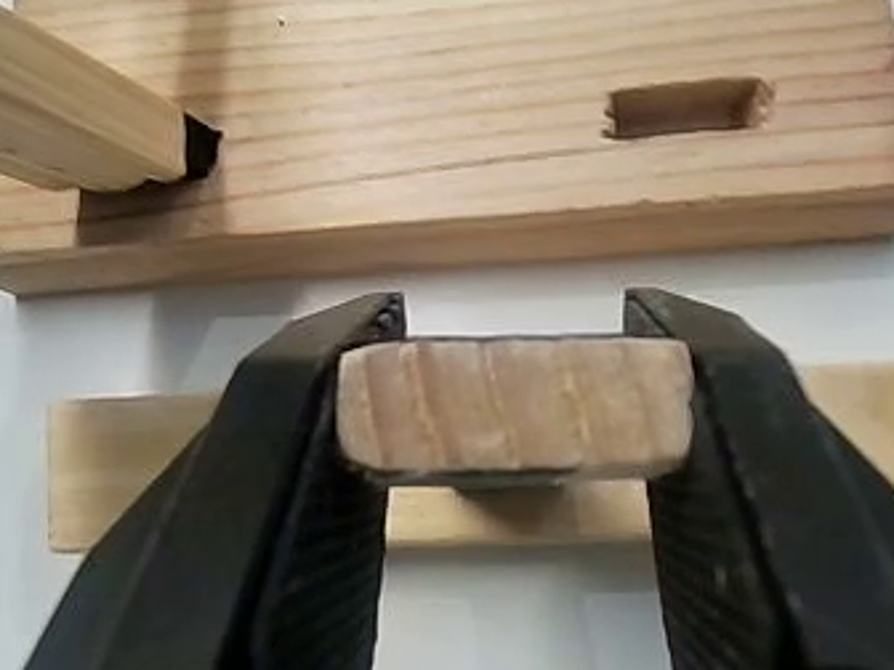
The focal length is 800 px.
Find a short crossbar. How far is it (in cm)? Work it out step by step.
Pixel: (517, 405)
Endpoints: (336, 413), (690, 408)
Size in pixels = sqrt((690 - 336)**2 + (413 - 408)**2) = 354 px
Real size ~ 3.2 cm
Distance = focal length * real size / size in pixels = 800 * 3.2 / 354 = 7.2 cm
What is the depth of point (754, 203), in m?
0.17
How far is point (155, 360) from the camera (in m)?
0.20
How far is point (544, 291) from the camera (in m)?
0.19
